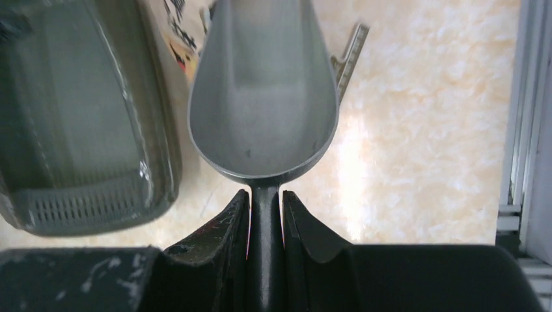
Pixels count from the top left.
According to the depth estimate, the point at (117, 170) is 0.437 metres from the camera.
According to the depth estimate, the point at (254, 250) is 0.115 metres from the camera.
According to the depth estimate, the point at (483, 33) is 0.376 metres from the camera.
